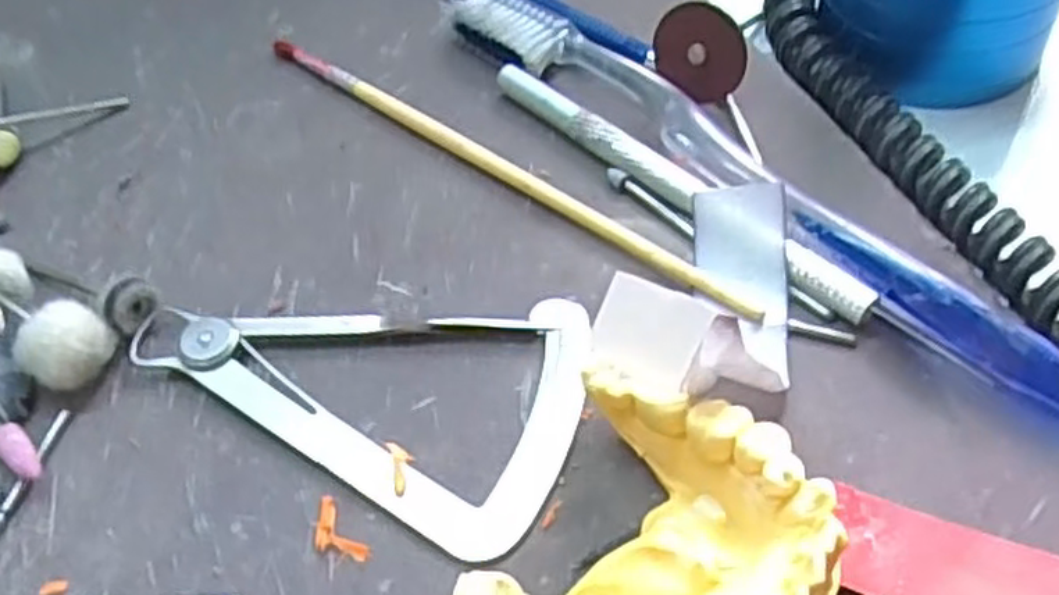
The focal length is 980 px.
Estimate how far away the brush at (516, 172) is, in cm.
24.6
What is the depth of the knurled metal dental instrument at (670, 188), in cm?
23.4
